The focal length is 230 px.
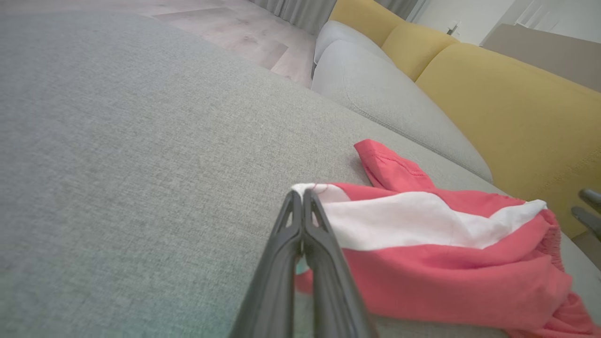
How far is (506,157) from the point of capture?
733 millimetres

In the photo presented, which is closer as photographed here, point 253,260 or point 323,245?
point 323,245

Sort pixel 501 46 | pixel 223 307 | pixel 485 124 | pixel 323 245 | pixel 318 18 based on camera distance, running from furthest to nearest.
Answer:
pixel 318 18 → pixel 501 46 → pixel 485 124 → pixel 223 307 → pixel 323 245

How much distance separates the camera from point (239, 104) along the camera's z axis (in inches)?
9.40

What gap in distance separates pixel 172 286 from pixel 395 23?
2926 millimetres

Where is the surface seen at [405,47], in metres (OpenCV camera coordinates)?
(0.853, -1.082, 1.839)

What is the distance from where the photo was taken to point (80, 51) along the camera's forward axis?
0.199m

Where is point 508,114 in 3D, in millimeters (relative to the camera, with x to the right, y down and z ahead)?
(728, -230, 777)

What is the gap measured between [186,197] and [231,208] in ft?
0.094

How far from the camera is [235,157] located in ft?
0.598

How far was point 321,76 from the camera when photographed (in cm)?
104.6

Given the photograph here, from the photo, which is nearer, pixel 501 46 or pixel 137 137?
pixel 137 137

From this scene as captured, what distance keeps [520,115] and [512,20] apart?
1189 millimetres

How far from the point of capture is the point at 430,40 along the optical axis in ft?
4.957

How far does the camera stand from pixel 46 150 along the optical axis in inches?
4.93

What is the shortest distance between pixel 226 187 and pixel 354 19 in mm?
2760

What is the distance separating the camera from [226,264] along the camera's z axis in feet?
0.418

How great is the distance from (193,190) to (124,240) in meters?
0.046

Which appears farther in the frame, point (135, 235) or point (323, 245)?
point (135, 235)

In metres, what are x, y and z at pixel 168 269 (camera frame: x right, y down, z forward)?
(-0.067, 0.045, 0.115)

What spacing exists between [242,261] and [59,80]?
0.645 feet

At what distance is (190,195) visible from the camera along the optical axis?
0.145 metres

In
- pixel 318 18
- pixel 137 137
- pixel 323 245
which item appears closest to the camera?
pixel 323 245
